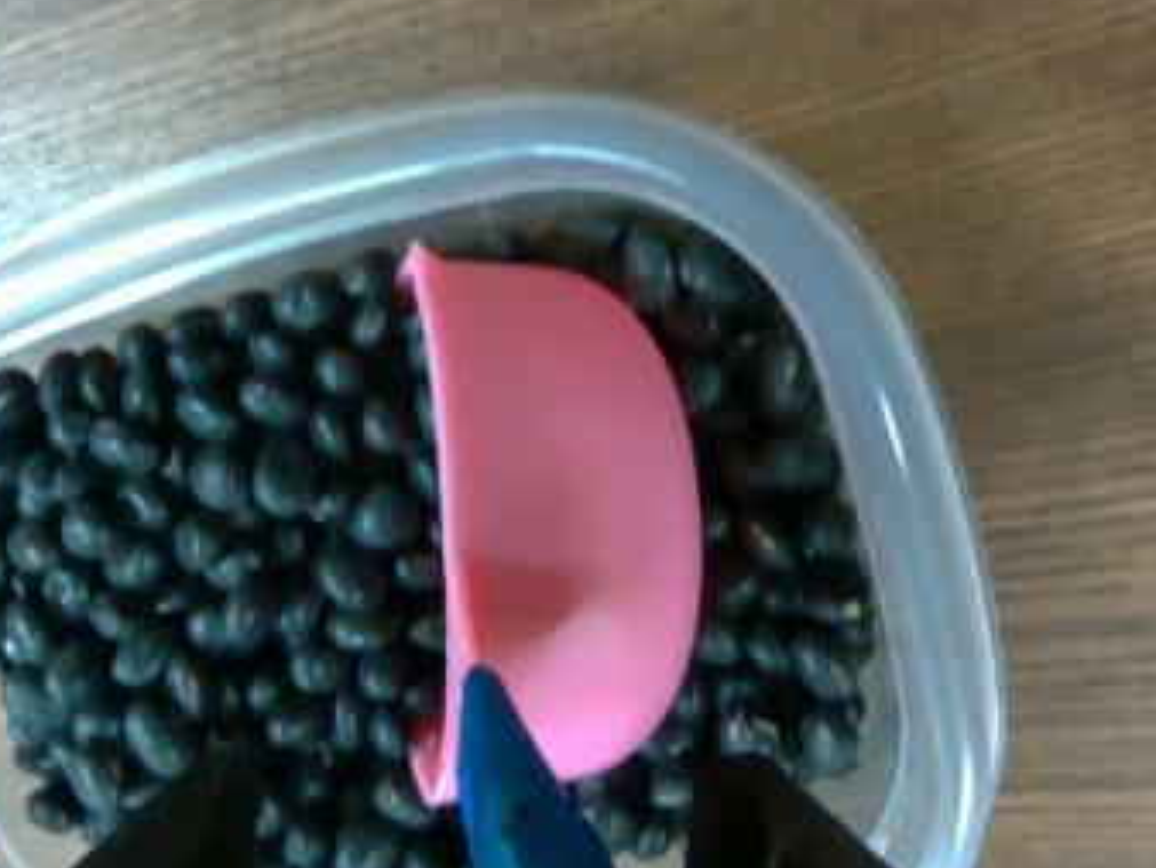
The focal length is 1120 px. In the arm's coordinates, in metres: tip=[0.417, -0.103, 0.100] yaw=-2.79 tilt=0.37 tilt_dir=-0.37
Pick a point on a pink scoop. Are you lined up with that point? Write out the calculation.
Pink scoop: pixel (571, 523)
Going straight down, the gripper lands at: (575, 644)
Error right in the image: about -0.002 m
Error up in the image: about 0.012 m
Image right, in the arm's axes = (cos(yaw), sin(yaw)) = (cos(-2.79), sin(-2.79)) = (-0.939, -0.344)
Image up, in the arm's axes = (-sin(yaw), cos(yaw)) = (0.344, -0.939)
Move = error right * image right + error up * image up = -0.002 * (-0.939, -0.344) + 0.012 * (0.344, -0.939) = (0.006, -0.011) m
Goal = tip + move = (0.417, -0.103) + (0.006, -0.011) = (0.423, -0.114) m
Length of the move = sqrt(0.006^2 + (-0.011)^2) = 0.013 m
Lined up (within 0.02 m)? 0.013 < 0.02, so yes
